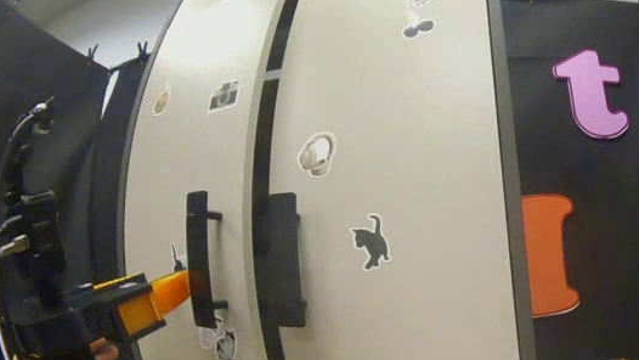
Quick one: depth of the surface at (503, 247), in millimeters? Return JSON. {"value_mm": 322}
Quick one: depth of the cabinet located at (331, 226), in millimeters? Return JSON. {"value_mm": 386}
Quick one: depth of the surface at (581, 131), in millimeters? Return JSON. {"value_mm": 745}
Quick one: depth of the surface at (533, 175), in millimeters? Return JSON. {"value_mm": 768}
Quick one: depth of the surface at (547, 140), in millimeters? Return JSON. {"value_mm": 772}
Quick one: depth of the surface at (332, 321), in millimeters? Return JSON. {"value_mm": 365}
